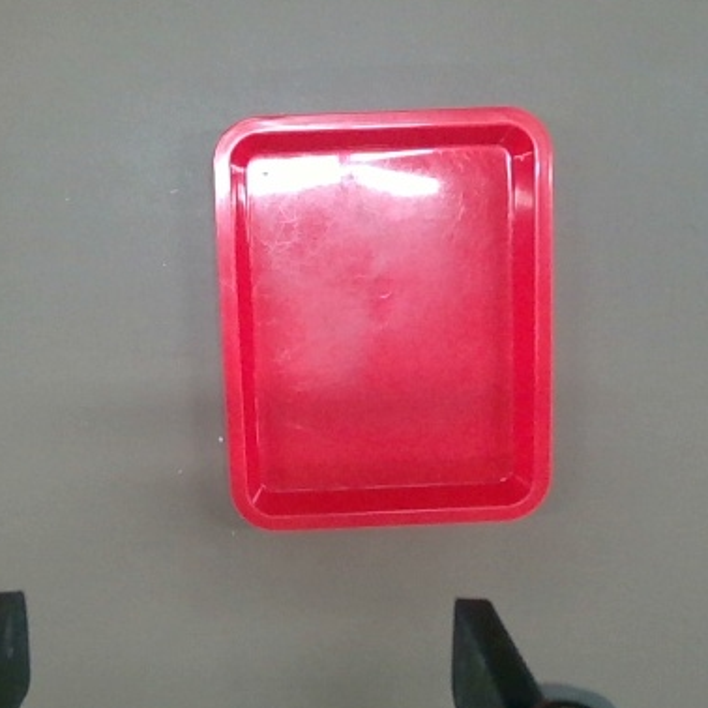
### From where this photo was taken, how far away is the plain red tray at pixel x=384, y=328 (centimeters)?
61 centimeters

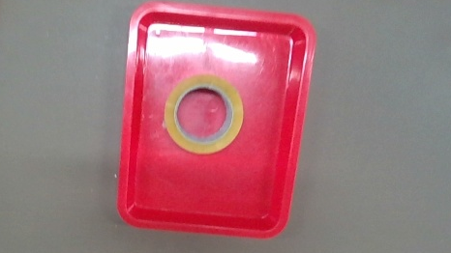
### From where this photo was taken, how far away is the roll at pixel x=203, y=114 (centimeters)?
58 centimeters

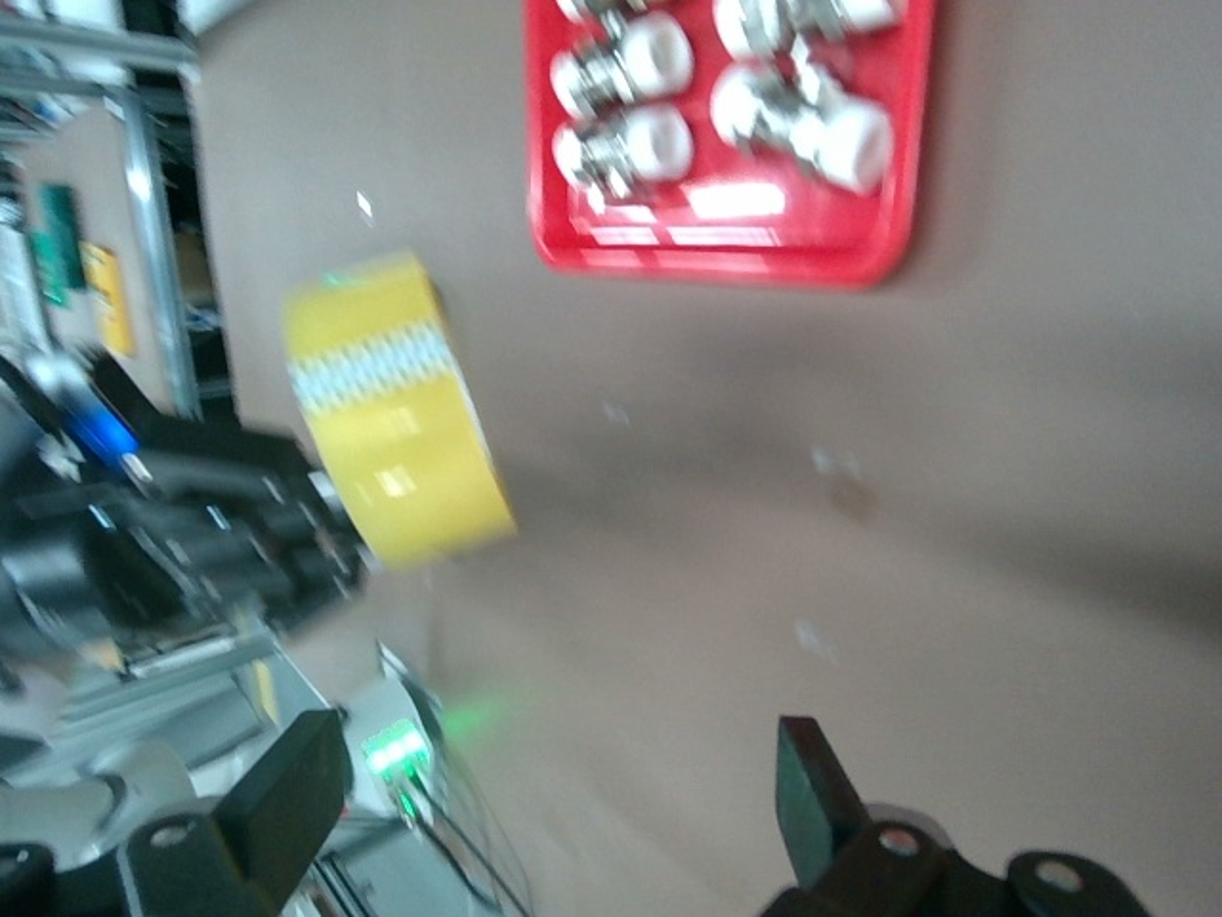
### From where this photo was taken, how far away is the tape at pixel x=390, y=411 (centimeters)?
27 centimeters

